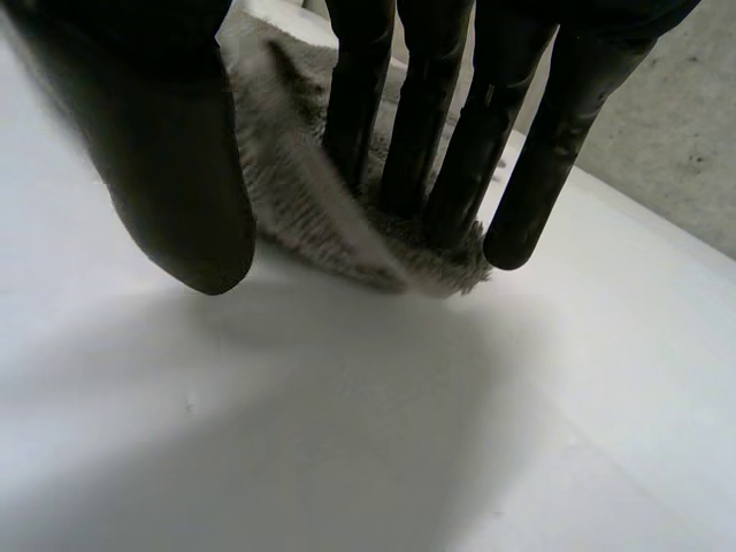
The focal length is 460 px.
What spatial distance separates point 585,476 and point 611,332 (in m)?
0.096

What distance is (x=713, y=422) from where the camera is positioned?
0.176m

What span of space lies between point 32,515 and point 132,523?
0.051 feet

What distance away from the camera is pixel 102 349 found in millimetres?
102

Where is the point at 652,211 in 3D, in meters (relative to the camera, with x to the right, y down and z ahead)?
(0.373, -0.079, 0.581)

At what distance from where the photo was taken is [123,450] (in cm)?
8.7

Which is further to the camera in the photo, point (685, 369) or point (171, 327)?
point (685, 369)

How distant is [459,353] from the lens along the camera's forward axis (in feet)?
0.485

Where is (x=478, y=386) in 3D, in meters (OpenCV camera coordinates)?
(0.035, 0.035, 0.138)

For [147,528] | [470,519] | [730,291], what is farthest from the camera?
[730,291]

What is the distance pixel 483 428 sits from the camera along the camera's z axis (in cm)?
12.5

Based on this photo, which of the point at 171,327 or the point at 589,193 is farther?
the point at 589,193

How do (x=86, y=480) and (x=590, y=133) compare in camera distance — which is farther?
(x=590, y=133)

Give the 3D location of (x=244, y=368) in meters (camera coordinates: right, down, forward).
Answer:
(-0.029, 0.024, 0.111)

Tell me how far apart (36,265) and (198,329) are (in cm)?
4.5

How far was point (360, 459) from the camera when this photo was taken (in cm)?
10.3

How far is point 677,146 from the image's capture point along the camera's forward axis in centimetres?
55.5

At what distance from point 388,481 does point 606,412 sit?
0.093m

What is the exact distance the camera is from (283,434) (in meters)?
0.101

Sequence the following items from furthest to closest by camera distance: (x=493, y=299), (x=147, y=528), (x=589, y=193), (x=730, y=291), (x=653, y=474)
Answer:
(x=589, y=193), (x=730, y=291), (x=493, y=299), (x=653, y=474), (x=147, y=528)

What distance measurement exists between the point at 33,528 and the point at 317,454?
0.051 m

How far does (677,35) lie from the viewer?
0.539 m

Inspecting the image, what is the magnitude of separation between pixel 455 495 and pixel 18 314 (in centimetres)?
10.9
